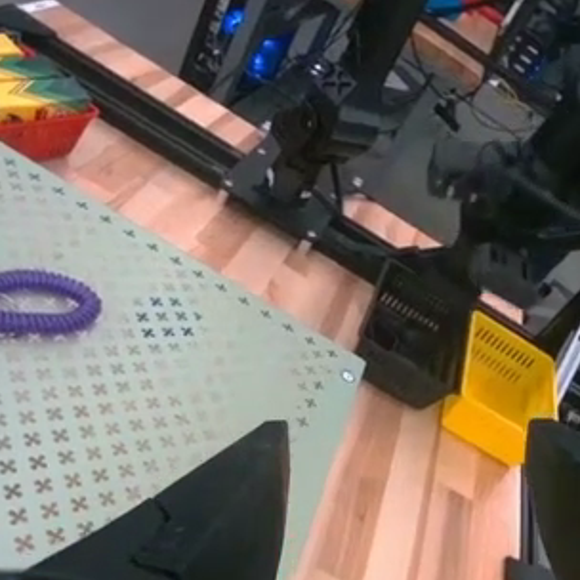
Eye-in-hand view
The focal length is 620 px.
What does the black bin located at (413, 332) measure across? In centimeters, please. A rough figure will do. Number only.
11
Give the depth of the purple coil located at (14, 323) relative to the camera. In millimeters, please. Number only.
283
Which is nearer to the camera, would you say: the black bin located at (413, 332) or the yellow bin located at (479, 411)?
yellow bin
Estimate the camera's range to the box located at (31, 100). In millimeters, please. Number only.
523
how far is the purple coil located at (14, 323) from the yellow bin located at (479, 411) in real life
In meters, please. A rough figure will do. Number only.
0.42
